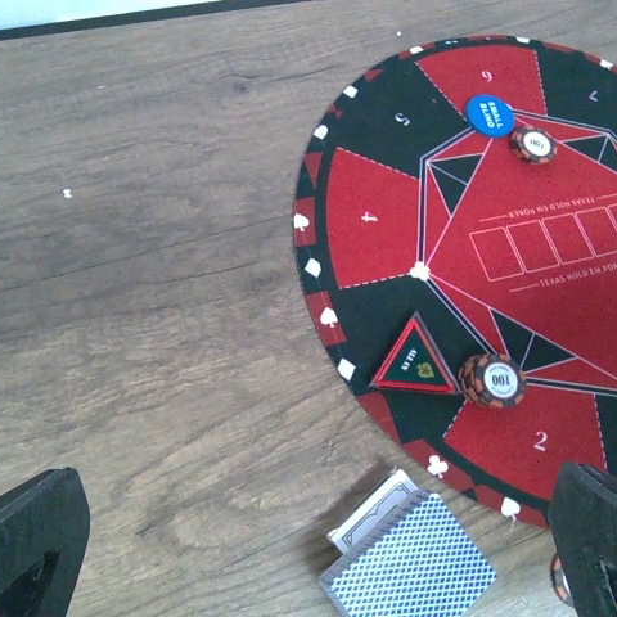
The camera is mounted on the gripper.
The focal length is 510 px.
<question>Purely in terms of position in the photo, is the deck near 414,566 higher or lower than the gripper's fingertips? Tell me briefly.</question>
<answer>In the photo, the deck near 414,566 appears lower than the gripper's fingertips.</answer>
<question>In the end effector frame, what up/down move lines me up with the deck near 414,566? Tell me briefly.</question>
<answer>A correction of 19.0 cm down.</answer>
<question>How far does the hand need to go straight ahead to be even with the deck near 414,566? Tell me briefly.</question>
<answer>I'd say 13.5 cm.</answer>
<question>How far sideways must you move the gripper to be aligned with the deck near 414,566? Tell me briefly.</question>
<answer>5.8 cm to the right, roughly.</answer>
